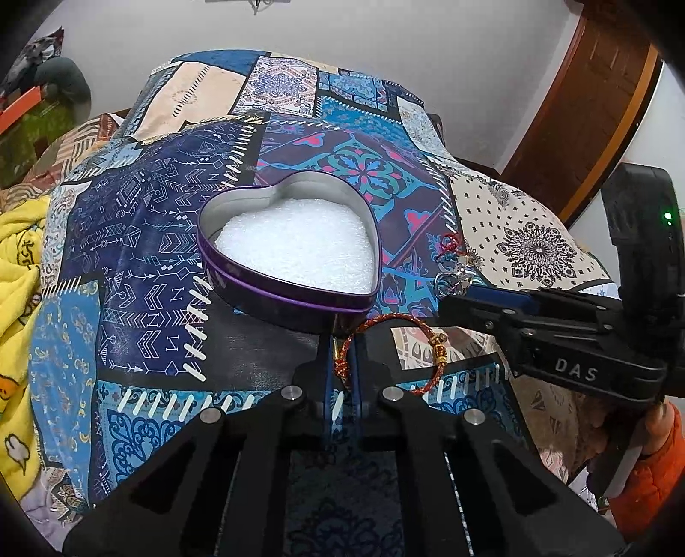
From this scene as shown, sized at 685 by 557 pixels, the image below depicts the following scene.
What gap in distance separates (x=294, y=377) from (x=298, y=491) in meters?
0.052

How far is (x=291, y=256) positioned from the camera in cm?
12.8

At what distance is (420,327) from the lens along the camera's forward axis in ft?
0.504

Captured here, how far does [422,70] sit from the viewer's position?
1141mm

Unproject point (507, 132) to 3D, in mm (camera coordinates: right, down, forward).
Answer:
(1324, -1161, 1583)

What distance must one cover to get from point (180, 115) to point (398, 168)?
40.1cm

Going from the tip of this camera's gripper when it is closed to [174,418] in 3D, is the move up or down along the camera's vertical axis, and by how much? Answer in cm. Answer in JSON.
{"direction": "down", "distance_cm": 3.1}

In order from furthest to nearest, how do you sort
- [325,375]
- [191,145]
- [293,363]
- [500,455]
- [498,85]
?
[498,85], [191,145], [293,363], [325,375], [500,455]

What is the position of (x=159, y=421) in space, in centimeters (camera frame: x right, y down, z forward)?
(-8.7, 6.8, 8.7)

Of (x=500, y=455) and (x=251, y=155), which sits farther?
(x=251, y=155)

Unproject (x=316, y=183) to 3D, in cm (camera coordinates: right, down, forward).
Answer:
(-1.7, -6.0, 16.3)

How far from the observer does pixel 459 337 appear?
0.158 m

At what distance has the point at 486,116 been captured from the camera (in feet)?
4.777

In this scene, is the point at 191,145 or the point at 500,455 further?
the point at 191,145

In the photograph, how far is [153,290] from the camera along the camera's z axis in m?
0.121

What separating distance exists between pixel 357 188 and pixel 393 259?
7.3 cm

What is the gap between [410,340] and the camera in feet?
0.476

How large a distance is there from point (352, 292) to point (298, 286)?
24 mm

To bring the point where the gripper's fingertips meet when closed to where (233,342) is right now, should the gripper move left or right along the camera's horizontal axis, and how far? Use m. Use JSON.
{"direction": "left", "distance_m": 0.052}

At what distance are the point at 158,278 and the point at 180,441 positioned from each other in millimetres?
107

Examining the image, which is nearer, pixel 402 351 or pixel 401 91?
pixel 402 351

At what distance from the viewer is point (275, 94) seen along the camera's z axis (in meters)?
0.451

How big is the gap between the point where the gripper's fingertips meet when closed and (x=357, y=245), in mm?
52

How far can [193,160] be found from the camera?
0.592 feet

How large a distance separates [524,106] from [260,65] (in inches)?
79.71

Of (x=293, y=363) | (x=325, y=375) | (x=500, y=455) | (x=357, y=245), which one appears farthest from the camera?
(x=357, y=245)

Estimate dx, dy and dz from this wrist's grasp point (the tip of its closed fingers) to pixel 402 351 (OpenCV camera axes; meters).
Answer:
(0.033, 0.006, 0.008)
